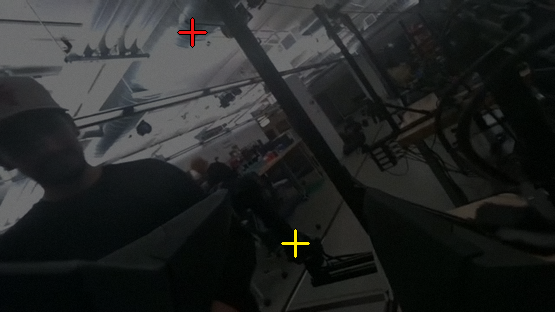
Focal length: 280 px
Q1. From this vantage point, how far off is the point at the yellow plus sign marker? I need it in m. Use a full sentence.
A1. The picture puts the point at the yellow plus sign marker at a depth of 0.84 metres.

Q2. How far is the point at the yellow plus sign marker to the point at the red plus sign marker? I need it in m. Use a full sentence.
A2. distance from the point at the yellow plus sign marker to the point at the red plus sign marker is roughly 2.70 metres

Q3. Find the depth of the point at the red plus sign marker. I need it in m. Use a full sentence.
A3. The point at the red plus sign marker lies at roughly 2.87 metres from the camera.

